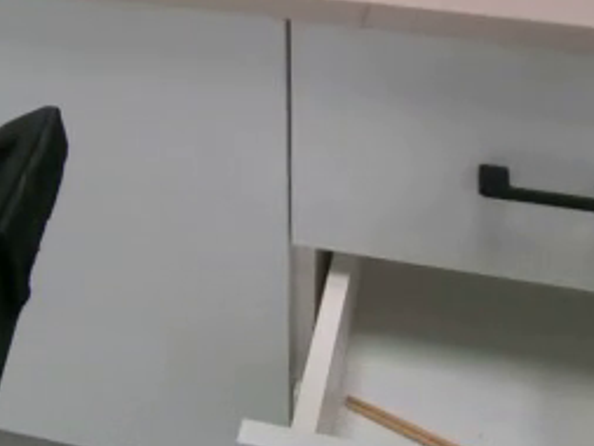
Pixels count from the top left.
**Which sits closer to the camera, the spot at (x=505, y=411) or the cabinets @ (x=135, y=191), in this frame?**
The cabinets @ (x=135, y=191).

**Which sits closer to the camera, the spot at (x=318, y=428) or the pulled-out drawer @ (x=501, y=390), in this frame?**
The spot at (x=318, y=428).

**Which sits closer to the camera, the spot at (x=449, y=165) or the spot at (x=170, y=285), in this frame?**
The spot at (x=449, y=165).

**Which sits closer to the camera, the spot at (x=111, y=442) or the spot at (x=165, y=221), in this frame?**
The spot at (x=165, y=221).

**Please estimate how far the cabinets @ (x=135, y=191) lies from the pulled-out drawer @ (x=501, y=390).**
15.2in.

**Range to the spot at (x=552, y=163)?**
20.1in.

**Kindly provide the distance between the spot at (x=449, y=165) and the spot at (x=505, y=411).**
11.6in.

